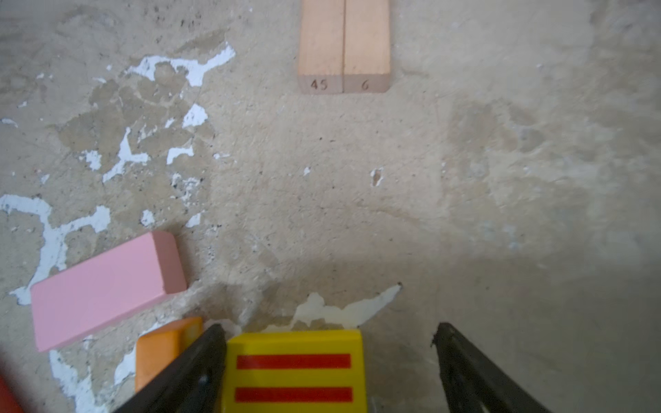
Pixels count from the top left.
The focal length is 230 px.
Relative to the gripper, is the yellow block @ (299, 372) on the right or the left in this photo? Left.
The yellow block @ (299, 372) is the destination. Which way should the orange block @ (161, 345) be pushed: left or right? Right.
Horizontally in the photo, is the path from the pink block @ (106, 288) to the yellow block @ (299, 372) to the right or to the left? Right.
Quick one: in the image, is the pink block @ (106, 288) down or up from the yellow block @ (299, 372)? Up.
